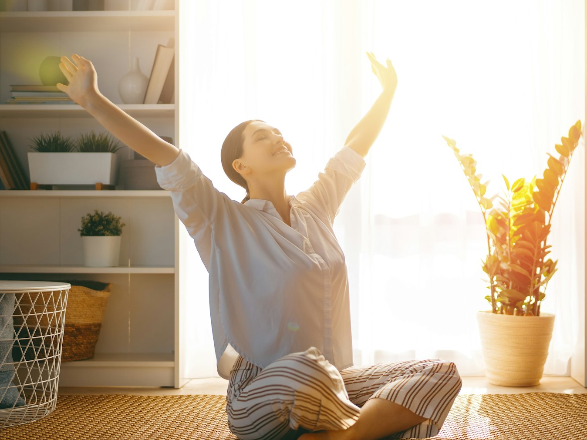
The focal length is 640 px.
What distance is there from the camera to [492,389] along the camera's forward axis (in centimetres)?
251

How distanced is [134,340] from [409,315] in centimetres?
126

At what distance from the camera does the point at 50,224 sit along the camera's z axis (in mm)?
3021

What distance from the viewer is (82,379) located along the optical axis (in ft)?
8.84

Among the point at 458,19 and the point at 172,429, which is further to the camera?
the point at 458,19

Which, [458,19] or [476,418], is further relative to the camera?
[458,19]

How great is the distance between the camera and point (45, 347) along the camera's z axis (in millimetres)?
2600

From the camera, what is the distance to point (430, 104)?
2.85 meters

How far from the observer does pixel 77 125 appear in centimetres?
303

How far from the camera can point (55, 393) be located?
2295 millimetres

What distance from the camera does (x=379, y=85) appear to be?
2.86 m

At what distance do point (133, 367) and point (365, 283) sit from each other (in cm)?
104

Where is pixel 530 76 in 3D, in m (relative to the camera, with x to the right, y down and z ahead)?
(1.05, -0.64, 2.79)

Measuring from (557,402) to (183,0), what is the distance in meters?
2.27

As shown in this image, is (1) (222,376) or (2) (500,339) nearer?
(1) (222,376)

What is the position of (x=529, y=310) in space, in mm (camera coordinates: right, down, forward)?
(982, 376, 2591)

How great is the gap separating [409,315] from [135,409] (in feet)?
4.00

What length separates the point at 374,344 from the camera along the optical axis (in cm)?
282

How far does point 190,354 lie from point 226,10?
1.54 m

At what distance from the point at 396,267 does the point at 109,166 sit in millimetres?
1311

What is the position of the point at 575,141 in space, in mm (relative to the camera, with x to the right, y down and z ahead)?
(1119, -314, 2484)
